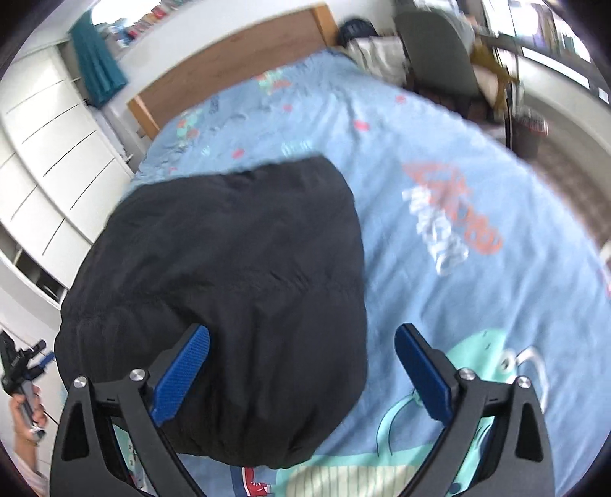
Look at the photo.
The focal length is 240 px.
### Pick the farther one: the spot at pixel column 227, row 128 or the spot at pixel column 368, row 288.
the spot at pixel column 227, row 128

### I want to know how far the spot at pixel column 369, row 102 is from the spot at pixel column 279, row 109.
approximately 374 mm

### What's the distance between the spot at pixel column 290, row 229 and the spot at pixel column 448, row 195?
approximately 254 mm

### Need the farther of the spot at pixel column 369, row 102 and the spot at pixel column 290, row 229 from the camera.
the spot at pixel column 369, row 102

